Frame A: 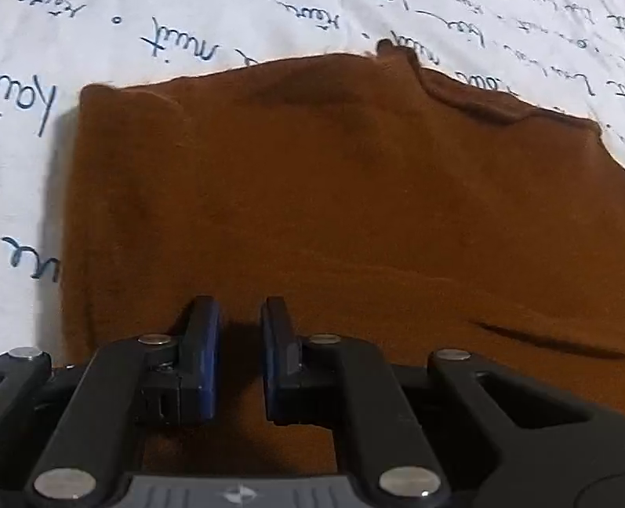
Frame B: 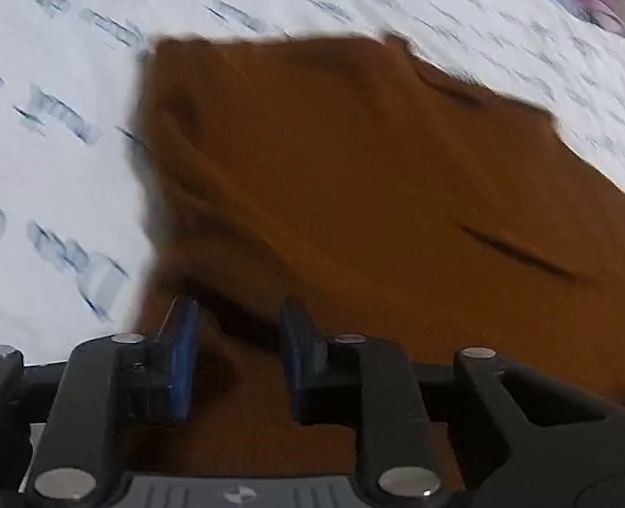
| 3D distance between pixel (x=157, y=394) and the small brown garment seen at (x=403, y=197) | 201 mm |
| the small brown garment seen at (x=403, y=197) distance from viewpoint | 281 mm |
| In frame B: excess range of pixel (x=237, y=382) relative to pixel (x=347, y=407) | 75 mm |
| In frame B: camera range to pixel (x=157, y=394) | 99 mm |
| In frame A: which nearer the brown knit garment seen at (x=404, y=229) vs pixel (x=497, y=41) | the brown knit garment seen at (x=404, y=229) |
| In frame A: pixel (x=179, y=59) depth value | 247 mm |
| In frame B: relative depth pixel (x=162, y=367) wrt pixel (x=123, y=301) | -83 mm |
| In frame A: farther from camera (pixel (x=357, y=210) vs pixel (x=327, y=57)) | pixel (x=327, y=57) |
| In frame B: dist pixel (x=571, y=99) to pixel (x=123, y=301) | 469 mm |
